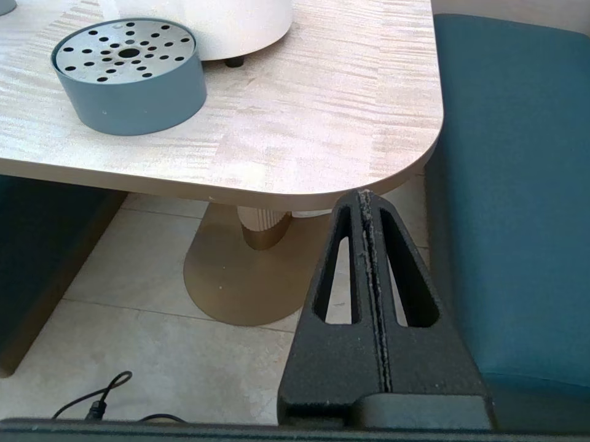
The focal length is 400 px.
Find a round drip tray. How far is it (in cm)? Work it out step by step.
Pixel: (125, 62)
Opposite edges: (66, 91), (199, 60)
Span in pixels = sqrt((199 - 66)**2 + (91 - 60)**2) = 137 px
Physical span ~ 11.0 cm
Depth = focal length * physical span / span in pixels = 400 * 11.0 / 137 = 32.1 cm
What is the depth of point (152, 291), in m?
1.00
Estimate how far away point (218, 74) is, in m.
0.41
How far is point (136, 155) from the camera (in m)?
0.32
